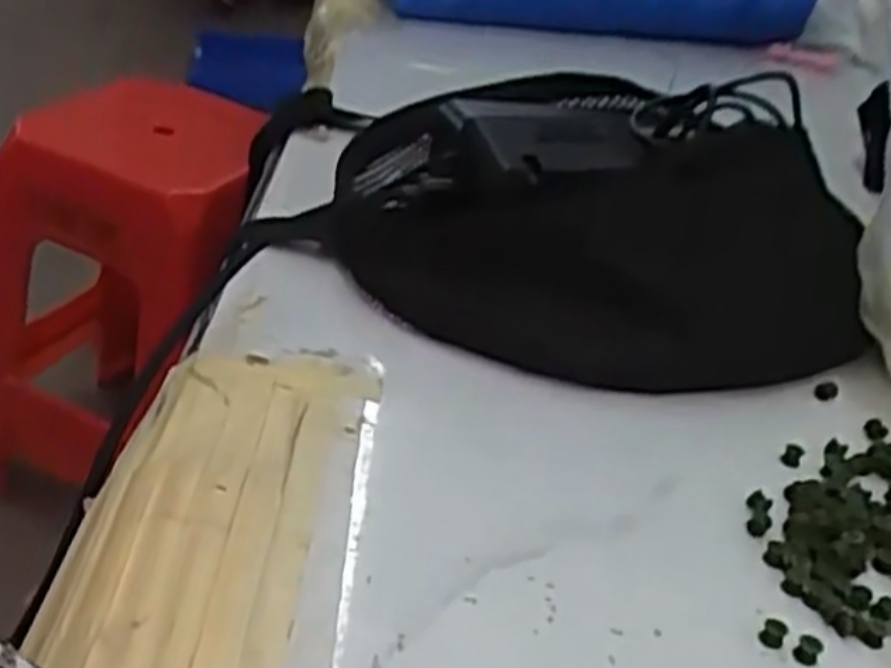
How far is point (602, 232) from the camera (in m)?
0.409
